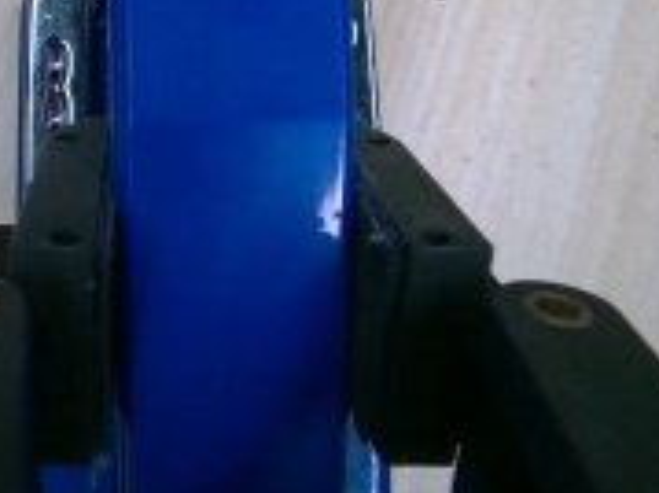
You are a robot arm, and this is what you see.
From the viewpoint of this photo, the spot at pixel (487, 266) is 8.1 centimetres away.
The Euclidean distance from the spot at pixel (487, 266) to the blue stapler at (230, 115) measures 3.0 centimetres.
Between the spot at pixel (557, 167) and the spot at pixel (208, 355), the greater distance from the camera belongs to the spot at pixel (557, 167).
